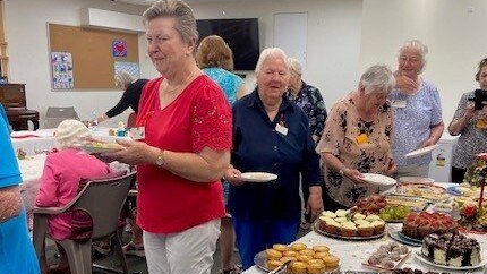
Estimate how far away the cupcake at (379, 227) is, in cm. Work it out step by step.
Opposite edges: (378, 217), (378, 236)
True span ≈ 7.4 cm
Span in pixels = 236 - 217 = 19 px
Focal length ≈ 490 px
Depth = focal length * true span / span in pixels = 490 * 7.4 / 19 = 190.8 cm
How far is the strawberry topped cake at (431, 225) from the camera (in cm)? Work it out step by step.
Opposite edges: (401, 229), (456, 223)
True span ≈ 20.6 cm
Span in pixels = sqrt((456 - 401)^2 + (229 - 223)^2) = 55 px
Depth = focal length * true span / span in pixels = 490 * 20.6 / 55 = 183.5 cm
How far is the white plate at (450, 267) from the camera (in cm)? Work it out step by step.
Opposite edges: (414, 257), (483, 267)
True span ≈ 22.2 cm
Span in pixels = sqrt((483 - 414)^2 + (267 - 257)^2) = 70 px
Depth = focal length * true span / span in pixels = 490 * 22.2 / 70 = 155.4 cm
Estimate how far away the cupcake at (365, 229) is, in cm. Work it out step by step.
Opposite edges: (356, 229), (373, 229)
True span ≈ 6.3 cm
Span in pixels = 373 - 356 = 17 px
Depth = focal length * true span / span in pixels = 490 * 6.3 / 17 = 181.6 cm
